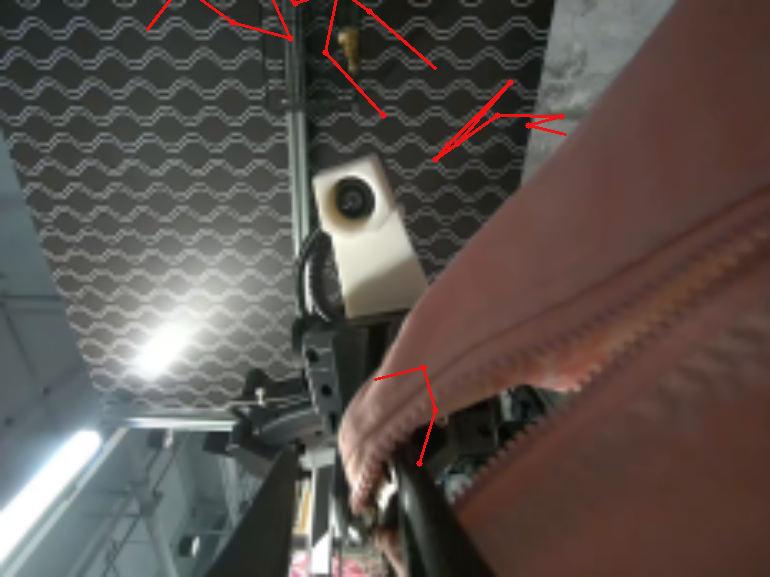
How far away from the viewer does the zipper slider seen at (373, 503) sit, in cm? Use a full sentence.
The image puts the zipper slider seen at (373, 503) at a depth of 9.8 cm.
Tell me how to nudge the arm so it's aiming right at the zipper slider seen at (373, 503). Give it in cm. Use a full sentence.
For the TCP to aim directly at the zipper slider seen at (373, 503), the required in-plane correction is 0.9 cm to the right and 1.3 cm down.
